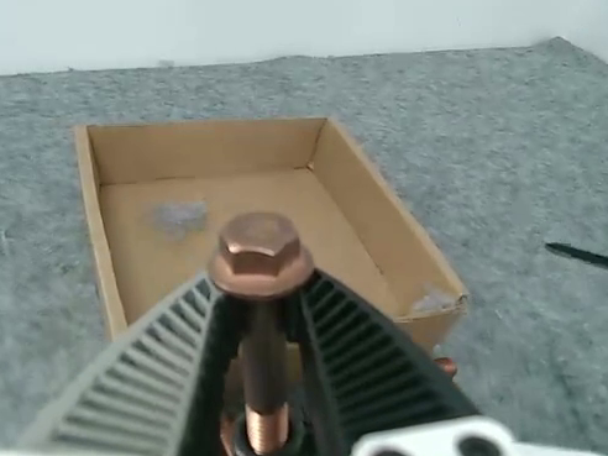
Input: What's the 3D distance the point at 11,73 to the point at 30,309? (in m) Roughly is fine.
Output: 0.21m.
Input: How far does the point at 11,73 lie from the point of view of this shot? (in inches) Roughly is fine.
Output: 15in.
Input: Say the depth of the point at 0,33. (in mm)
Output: 364mm.
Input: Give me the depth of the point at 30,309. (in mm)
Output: 248mm.
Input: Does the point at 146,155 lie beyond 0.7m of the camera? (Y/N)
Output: N.
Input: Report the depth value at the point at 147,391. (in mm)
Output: 89mm.
